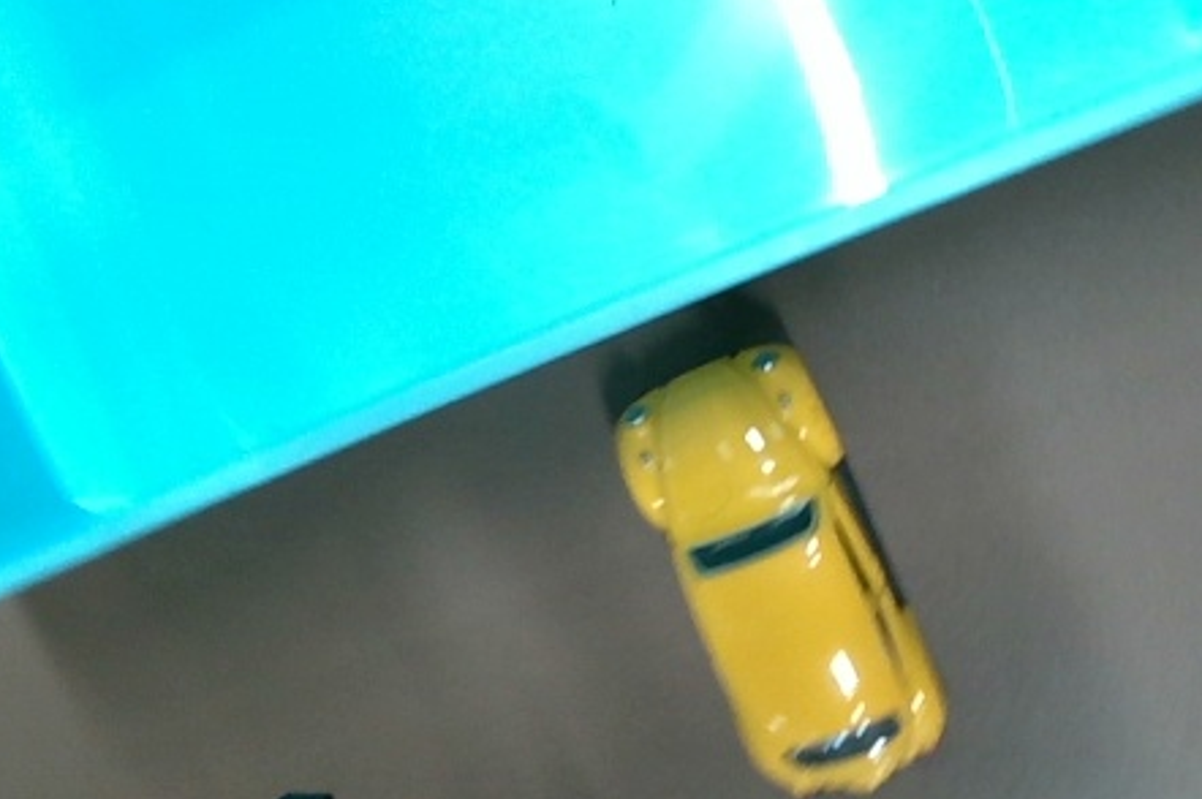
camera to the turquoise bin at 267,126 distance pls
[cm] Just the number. 25.2
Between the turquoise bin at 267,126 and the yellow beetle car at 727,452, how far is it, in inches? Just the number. 5.4
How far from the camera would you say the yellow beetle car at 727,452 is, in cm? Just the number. 23.0
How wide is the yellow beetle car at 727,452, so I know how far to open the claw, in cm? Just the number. 4.3
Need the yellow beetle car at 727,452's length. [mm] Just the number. 102
